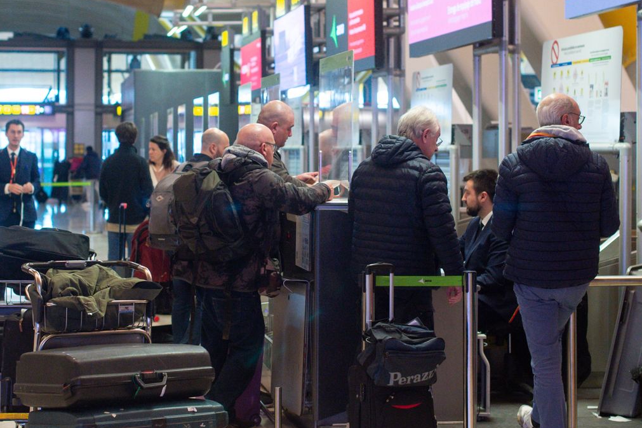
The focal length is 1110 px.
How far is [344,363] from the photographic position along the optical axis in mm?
5339

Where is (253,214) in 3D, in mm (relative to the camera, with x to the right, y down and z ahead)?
(-330, 0, 5381)

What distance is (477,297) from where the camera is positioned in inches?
201

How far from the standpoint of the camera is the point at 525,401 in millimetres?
5959

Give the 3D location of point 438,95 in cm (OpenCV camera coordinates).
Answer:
(92, -93, 866)

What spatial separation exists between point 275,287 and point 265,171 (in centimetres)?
59

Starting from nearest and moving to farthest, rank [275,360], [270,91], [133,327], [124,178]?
[133,327] < [275,360] < [124,178] < [270,91]

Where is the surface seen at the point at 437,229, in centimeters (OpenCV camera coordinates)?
(51, 7, 491)

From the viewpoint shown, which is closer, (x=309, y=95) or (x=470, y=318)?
(x=470, y=318)

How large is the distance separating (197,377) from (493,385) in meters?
2.17

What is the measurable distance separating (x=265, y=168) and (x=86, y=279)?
1147 mm

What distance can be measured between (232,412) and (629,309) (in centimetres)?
209

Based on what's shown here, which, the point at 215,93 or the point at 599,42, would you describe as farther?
the point at 215,93

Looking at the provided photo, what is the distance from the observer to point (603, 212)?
4.58m

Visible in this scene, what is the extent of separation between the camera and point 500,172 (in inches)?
183

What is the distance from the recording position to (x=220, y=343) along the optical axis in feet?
18.4

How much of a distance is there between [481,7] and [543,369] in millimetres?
2897

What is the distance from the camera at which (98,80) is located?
33.5 meters

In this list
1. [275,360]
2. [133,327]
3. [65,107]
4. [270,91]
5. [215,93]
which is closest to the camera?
[133,327]

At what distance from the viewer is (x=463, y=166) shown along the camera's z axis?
380 inches

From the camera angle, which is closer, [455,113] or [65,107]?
[455,113]

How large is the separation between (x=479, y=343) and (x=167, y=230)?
2.39 meters

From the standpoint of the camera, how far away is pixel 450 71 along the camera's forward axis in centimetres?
846
